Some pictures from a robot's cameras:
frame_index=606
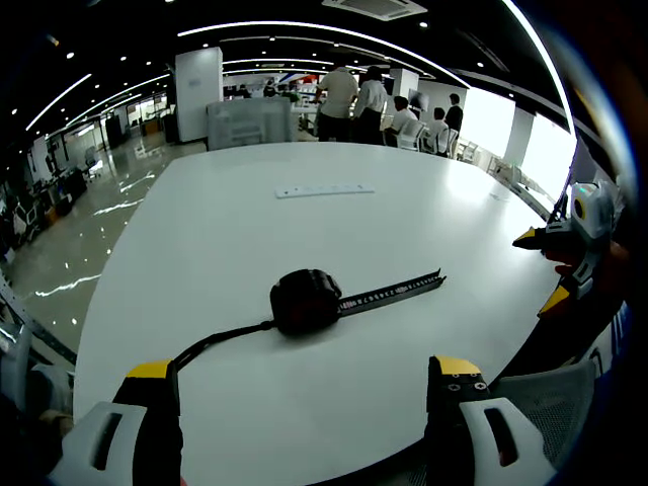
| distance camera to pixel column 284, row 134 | 40.6 inches |
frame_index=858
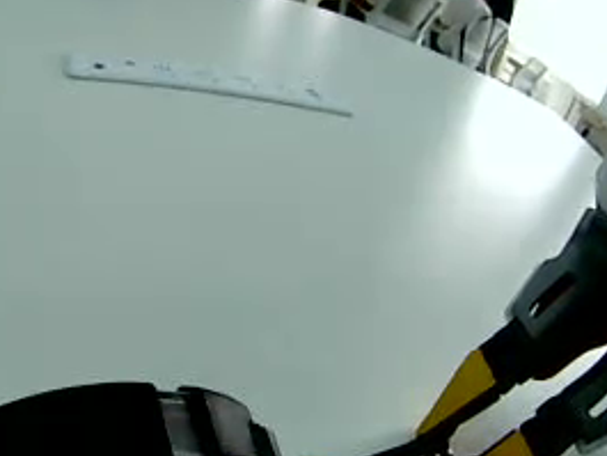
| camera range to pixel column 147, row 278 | 8.6 inches |
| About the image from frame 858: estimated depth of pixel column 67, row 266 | 8.0 inches |
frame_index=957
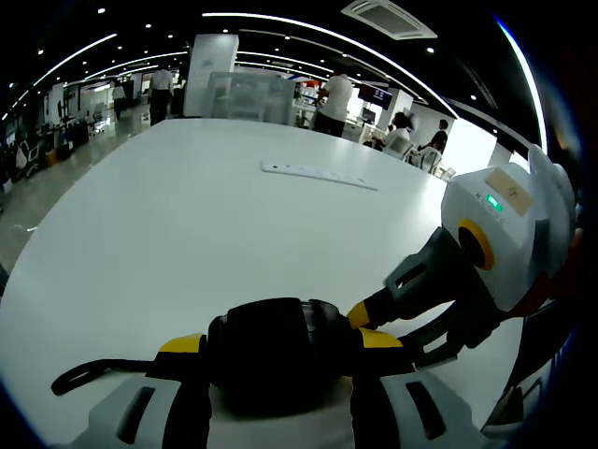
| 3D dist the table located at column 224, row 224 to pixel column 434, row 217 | 22.0 inches |
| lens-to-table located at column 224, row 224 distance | 9.5 inches |
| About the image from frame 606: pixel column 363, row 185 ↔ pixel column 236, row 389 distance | 24.3 inches |
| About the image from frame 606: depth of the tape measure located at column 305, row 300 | 9.3 inches |
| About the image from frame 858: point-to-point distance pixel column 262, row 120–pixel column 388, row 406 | 10.5 inches |
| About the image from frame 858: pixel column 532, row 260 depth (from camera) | 17.6 inches |
